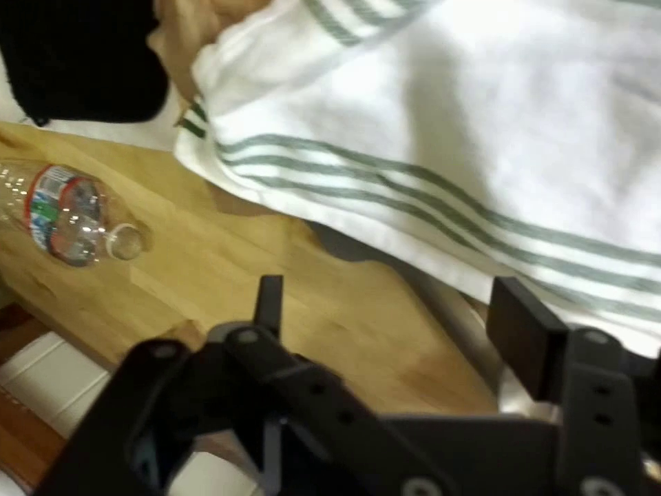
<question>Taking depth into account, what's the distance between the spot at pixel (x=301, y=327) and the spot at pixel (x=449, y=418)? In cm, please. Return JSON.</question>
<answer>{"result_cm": 27.4}</answer>
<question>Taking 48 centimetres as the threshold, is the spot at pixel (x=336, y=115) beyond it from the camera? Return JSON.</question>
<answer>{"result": false}</answer>
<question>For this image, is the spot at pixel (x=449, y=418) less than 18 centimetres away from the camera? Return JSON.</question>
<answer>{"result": true}</answer>
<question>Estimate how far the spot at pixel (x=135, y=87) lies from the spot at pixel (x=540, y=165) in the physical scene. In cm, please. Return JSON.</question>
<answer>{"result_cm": 24.3}</answer>
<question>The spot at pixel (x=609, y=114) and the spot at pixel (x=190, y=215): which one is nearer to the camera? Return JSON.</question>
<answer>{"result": "spot at pixel (x=609, y=114)"}</answer>
